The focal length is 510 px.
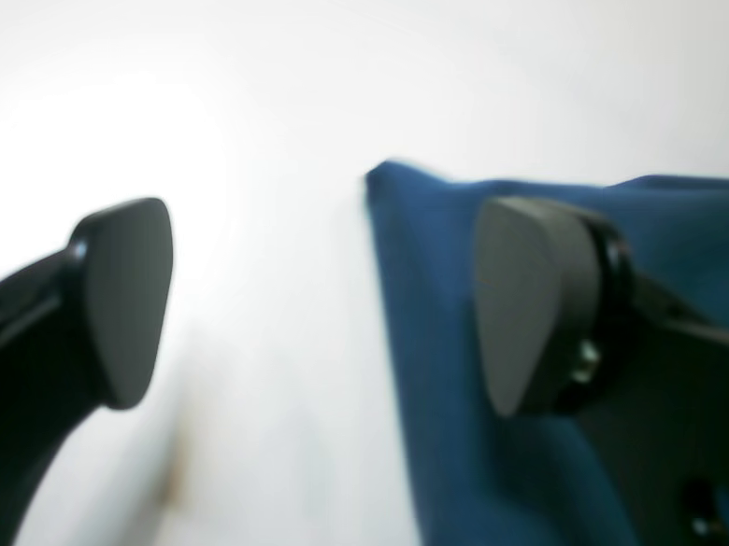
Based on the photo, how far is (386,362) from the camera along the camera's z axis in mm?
161

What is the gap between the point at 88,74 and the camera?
0.163 meters

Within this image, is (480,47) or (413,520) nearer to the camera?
(413,520)

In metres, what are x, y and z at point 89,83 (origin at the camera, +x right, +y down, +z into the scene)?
(-0.092, -0.063, 0.162)

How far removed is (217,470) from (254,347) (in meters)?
0.035

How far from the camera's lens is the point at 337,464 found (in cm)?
14.6

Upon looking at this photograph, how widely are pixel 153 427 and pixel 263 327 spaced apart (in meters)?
0.041

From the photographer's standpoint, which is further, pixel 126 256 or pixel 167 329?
pixel 167 329

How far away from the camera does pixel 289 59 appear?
0.190 meters

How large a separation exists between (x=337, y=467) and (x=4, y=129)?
0.476 feet

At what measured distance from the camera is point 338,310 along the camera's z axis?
0.533 feet

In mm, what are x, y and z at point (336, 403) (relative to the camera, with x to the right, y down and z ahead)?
(-9, 39, 152)

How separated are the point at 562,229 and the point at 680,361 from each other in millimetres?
22

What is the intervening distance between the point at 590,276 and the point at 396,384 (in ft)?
0.317

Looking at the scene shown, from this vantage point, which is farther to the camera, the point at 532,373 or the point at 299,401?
the point at 299,401

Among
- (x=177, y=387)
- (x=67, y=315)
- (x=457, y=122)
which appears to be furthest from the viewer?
(x=457, y=122)

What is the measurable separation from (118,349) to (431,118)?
15.6 cm

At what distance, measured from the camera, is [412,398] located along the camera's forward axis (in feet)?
0.512

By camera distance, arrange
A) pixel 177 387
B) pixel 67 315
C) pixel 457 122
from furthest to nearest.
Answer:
pixel 457 122, pixel 177 387, pixel 67 315

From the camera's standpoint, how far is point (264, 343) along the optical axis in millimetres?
152

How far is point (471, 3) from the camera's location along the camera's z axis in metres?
0.228

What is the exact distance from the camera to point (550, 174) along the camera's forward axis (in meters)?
0.209

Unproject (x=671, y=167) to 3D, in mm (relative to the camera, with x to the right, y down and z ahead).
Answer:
(135, -47, 232)
